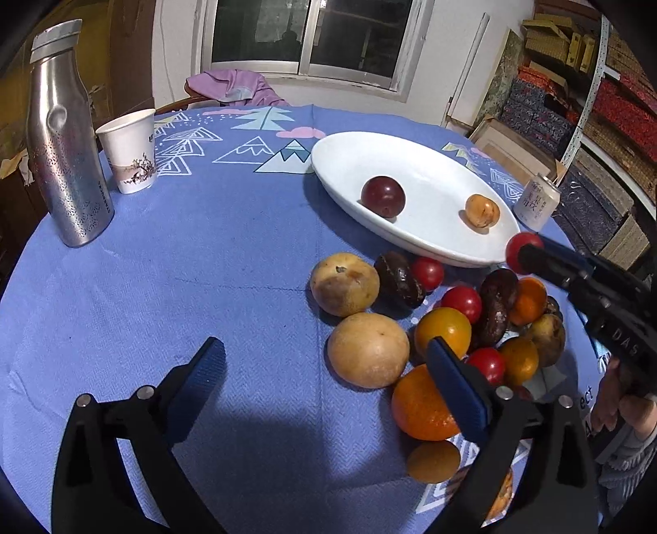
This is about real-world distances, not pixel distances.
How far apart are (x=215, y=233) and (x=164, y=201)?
3.39 inches

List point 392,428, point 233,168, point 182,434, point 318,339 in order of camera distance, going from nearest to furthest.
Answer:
point 182,434
point 392,428
point 318,339
point 233,168

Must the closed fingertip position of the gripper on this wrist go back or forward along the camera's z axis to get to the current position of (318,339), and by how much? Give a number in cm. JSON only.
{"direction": "forward", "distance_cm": 2.1}

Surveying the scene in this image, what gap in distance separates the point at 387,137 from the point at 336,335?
0.317 m

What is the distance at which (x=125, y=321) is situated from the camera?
130 millimetres

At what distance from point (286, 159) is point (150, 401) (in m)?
0.302

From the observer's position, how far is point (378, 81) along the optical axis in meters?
1.146

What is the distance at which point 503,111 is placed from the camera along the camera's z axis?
42.67 inches

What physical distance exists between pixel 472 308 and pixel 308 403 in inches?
4.84

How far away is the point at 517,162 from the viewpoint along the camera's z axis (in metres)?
0.957

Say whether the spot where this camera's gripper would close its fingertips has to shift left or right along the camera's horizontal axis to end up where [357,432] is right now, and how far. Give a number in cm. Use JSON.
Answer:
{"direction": "right", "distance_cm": 1.9}

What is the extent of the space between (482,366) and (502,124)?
5.265 ft

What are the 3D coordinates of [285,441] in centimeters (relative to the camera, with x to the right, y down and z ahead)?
(-2.0, 8.9, 10.8)

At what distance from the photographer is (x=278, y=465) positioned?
99 mm

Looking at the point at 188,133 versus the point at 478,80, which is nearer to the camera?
the point at 188,133

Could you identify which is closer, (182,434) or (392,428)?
(182,434)

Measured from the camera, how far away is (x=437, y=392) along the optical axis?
0.100 m

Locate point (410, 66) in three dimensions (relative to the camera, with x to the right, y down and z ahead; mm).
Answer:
(489, -1167, 1028)

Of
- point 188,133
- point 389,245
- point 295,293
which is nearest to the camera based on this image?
point 295,293

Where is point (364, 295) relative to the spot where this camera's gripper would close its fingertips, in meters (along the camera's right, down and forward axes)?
(0.023, -0.020, 0.012)

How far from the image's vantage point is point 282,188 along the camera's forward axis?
251 mm

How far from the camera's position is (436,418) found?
0.094m

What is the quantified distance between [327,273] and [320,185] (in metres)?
0.148

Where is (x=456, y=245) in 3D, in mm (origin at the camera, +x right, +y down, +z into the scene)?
(133, -26, 228)

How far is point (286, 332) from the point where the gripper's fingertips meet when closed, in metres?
0.031

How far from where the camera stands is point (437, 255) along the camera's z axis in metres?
0.175

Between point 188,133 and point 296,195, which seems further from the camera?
point 188,133
